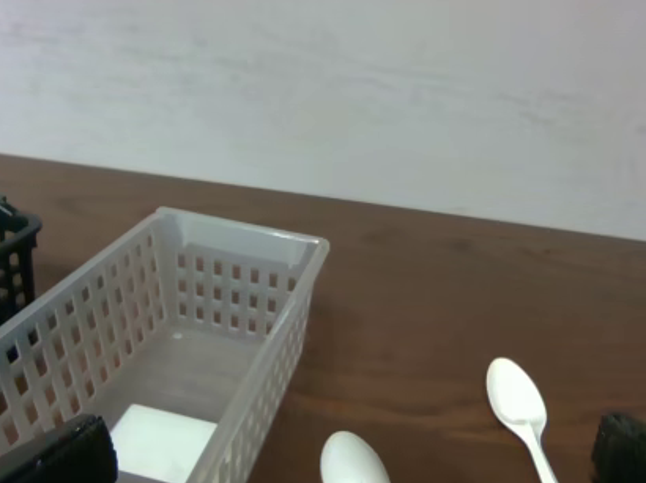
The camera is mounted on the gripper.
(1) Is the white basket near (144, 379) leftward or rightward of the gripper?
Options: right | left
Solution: left
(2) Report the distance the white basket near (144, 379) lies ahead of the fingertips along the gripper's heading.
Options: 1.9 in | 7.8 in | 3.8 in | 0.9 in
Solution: 7.8 in
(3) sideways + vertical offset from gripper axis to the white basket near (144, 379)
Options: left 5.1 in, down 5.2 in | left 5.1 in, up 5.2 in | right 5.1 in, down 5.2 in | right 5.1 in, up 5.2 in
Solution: left 5.1 in, down 5.2 in
